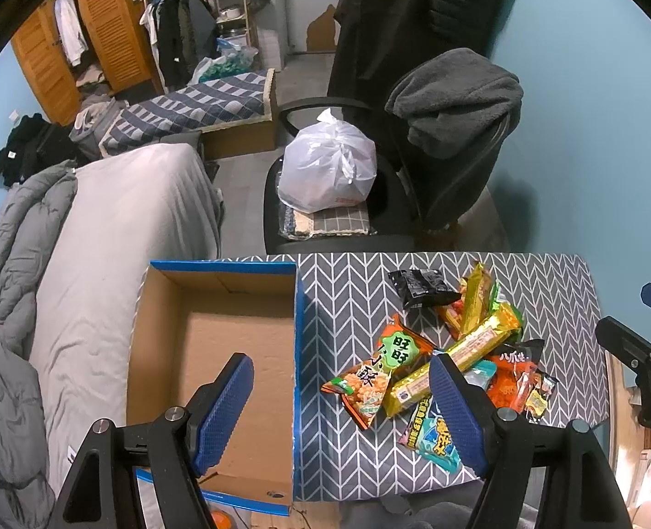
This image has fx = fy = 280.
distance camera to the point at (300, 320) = 15 inches
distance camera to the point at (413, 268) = 18 inches
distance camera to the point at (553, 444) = 2 inches
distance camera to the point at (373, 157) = 28 inches
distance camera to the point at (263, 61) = 76 inches
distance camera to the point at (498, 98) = 15 inches
